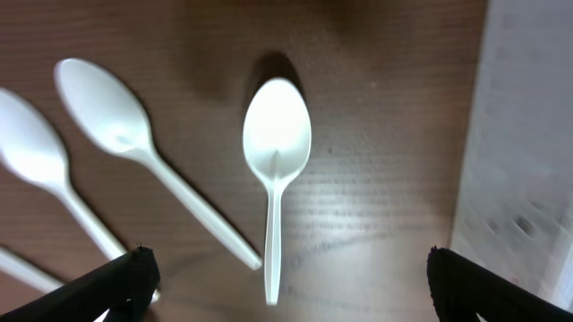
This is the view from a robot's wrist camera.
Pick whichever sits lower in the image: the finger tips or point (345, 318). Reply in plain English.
Point (345, 318) is lower in the image.

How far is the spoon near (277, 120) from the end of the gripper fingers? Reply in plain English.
My estimate: 8 centimeters.

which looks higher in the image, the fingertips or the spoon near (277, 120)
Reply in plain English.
The spoon near (277, 120) is higher in the image.

